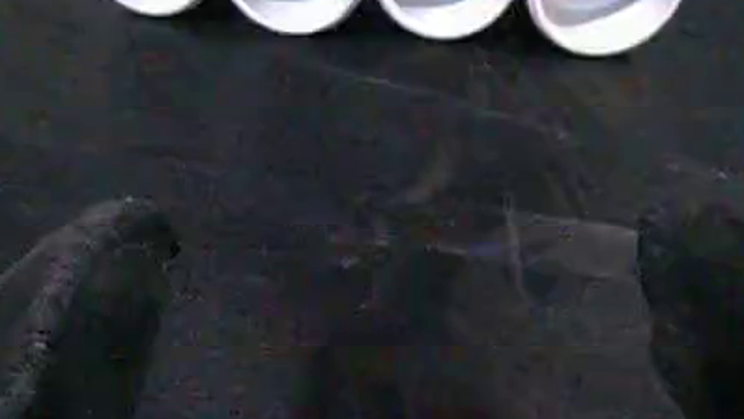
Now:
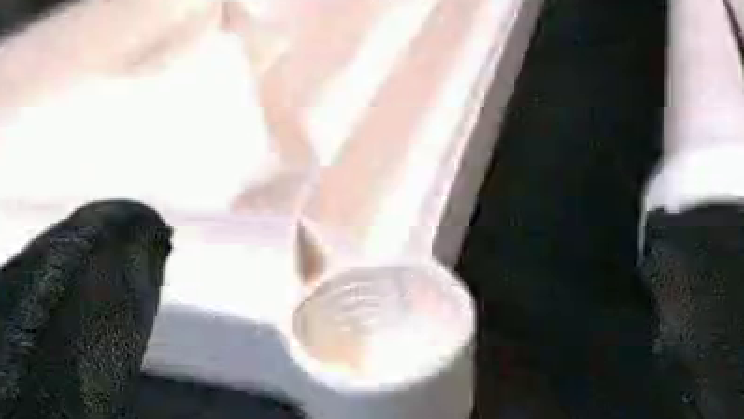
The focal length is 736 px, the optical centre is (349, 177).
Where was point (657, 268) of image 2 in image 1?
on the gripper
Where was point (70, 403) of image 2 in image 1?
on the gripper
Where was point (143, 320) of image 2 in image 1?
on the gripper
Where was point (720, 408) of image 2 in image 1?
on the gripper
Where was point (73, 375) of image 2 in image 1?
on the gripper
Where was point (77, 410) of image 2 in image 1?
on the gripper
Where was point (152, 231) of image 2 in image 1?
on the gripper
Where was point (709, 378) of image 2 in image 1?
on the gripper
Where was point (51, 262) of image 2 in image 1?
on the gripper
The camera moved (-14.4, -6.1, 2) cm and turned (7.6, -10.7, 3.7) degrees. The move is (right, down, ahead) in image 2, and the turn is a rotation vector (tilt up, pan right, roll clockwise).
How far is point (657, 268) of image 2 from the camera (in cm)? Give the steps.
In image 1: it moves with the camera, so can't triangulate
Estimated depth ≈ 9.5 cm
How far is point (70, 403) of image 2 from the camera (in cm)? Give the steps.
In image 1: it moves with the camera, so can't triangulate
Estimated depth ≈ 7.2 cm
